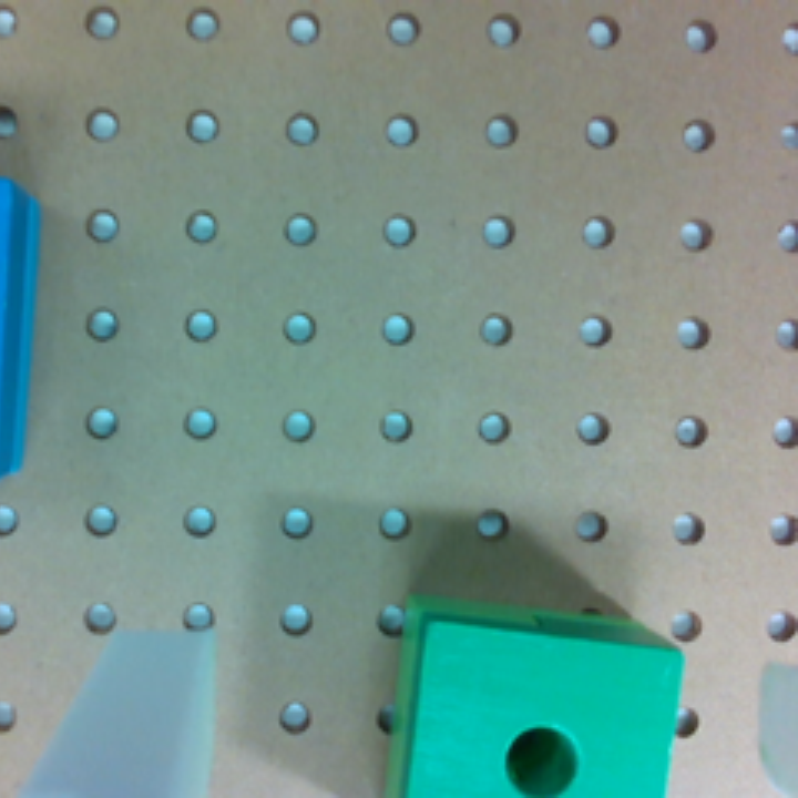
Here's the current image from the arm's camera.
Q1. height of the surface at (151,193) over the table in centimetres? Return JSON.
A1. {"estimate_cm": 0.0}

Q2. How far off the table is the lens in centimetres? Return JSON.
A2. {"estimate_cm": 26.2}

